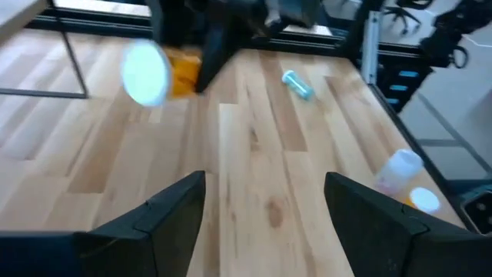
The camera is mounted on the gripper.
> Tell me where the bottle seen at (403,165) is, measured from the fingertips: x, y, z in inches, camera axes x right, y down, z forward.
7.1, 0.5, 7.5
